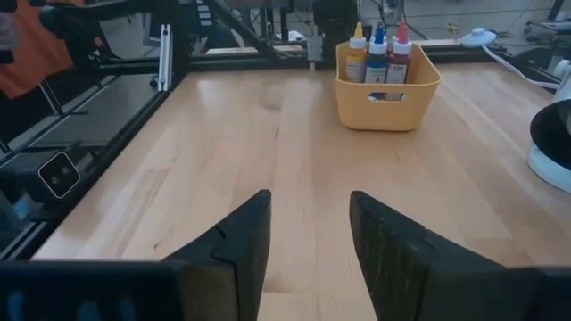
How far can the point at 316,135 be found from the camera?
0.432 m

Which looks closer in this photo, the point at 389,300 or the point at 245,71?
the point at 389,300

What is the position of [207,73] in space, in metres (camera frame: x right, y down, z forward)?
(-0.181, -0.202, 0.676)

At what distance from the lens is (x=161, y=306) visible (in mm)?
36

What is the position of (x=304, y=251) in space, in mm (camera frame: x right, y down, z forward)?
(18, 85, 268)

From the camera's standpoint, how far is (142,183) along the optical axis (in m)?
0.361

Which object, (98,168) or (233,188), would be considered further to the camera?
(98,168)

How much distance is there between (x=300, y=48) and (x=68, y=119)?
92.55 inches

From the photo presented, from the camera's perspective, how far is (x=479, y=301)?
0.147 ft

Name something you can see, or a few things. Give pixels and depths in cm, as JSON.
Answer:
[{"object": "tray", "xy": [379, 111], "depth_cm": 41.0}]

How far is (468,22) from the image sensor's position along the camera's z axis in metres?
3.805

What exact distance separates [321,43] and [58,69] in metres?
2.660

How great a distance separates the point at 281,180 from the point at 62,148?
260mm

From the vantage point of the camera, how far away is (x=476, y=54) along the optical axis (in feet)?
2.091

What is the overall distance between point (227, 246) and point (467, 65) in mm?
737

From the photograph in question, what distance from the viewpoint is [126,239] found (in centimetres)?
28.8

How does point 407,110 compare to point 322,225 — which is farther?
point 407,110

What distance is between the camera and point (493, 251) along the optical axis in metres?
0.258
